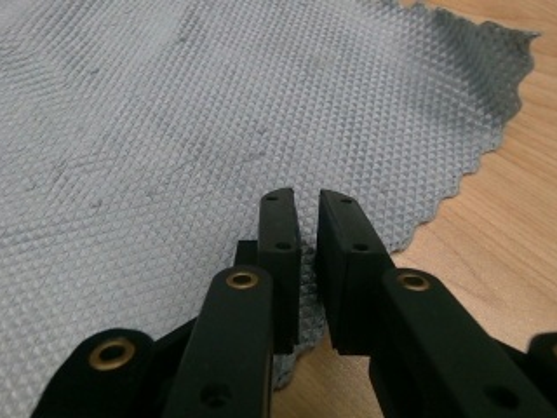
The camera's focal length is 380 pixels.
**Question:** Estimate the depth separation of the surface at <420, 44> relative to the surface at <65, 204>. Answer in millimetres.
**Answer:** 37

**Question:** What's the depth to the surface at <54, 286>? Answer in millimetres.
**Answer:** 91

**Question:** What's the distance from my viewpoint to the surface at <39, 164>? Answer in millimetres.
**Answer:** 109

